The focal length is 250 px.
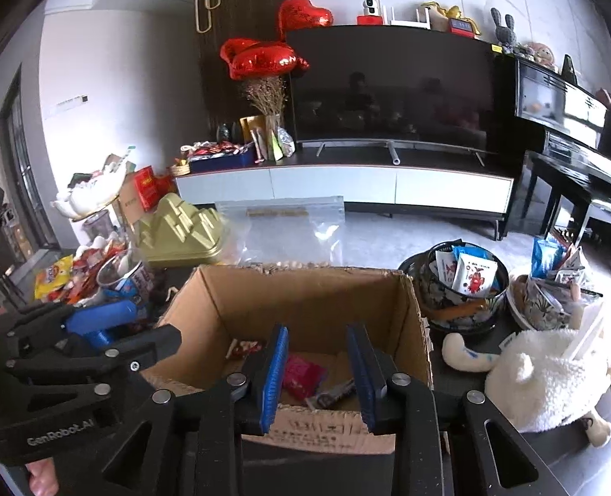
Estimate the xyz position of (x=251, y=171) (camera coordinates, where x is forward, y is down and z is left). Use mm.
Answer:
(1294, -408, 290)

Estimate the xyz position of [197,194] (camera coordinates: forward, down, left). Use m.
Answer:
(1.444, -0.332, 0.663)

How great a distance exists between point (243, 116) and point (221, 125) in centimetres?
16.6

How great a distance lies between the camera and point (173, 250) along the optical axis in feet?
1.330

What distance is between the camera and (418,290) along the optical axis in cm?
37.4

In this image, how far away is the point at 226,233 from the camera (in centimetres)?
41.5

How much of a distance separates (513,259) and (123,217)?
9.496 ft

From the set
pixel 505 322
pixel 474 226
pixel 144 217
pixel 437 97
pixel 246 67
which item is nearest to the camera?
pixel 505 322

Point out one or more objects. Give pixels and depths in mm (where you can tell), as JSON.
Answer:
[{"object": "white plush toy", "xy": [550, 375]}, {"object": "dark wrapper", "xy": [335, 393], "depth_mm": 267}, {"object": "red packet", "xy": [302, 373], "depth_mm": 290}]

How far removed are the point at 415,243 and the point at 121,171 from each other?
1.260 m

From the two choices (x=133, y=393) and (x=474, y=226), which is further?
(x=474, y=226)

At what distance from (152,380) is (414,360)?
0.220 meters

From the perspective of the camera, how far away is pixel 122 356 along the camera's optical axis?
3.49 inches

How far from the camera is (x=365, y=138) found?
1362 mm

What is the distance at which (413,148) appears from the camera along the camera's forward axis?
4.391 ft

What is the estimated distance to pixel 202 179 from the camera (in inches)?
53.98

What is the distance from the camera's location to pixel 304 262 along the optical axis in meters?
0.408

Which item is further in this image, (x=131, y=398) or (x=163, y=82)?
(x=163, y=82)
